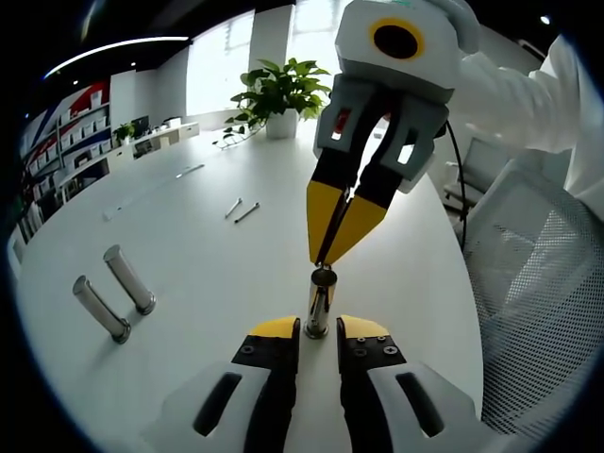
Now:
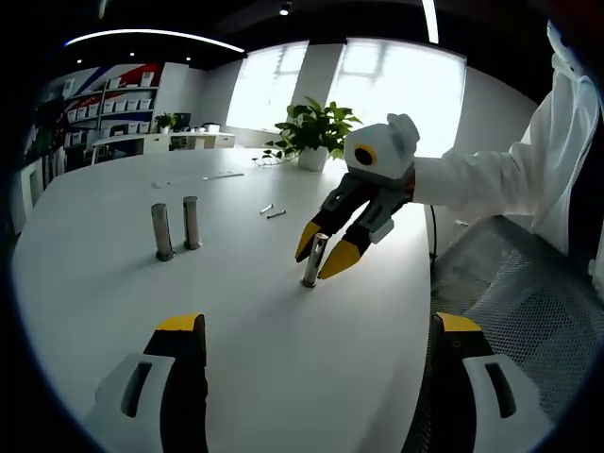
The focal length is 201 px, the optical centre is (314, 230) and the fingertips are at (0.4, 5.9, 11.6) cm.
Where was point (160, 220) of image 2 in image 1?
[88, 300]
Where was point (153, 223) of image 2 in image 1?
[83, 305]
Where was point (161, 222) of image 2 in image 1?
[90, 301]
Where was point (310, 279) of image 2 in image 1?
[319, 327]
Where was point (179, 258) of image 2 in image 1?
[137, 330]
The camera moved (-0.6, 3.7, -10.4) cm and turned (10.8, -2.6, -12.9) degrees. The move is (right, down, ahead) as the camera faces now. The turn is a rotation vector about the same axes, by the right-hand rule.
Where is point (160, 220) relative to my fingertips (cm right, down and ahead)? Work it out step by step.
In image 1: (88, 300)
Lens distortion: too large to triangulate
Depth ≈ 16.9 cm
Right of the camera ≈ -16.5 cm
Down from the camera ≈ -1.1 cm
Offset = (right, down, depth) − fingertips = (-16.5, -1.1, 16.9) − (0.4, 5.9, 11.6) = (-16.9, -7.0, 5.3) cm
Would closing now pinch that exact spot? no
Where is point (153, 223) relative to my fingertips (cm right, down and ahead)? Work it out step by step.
In image 1: (83, 305)
Lens distortion: too large to triangulate
Depth ≈ 16.7 cm
Right of the camera ≈ -17.6 cm
Down from the camera ≈ -0.8 cm
Offset = (right, down, depth) − fingertips = (-17.6, -0.8, 16.7) − (0.4, 5.9, 11.6) = (-18.0, -6.7, 5.1) cm
Would closing now pinch that exact spot? no
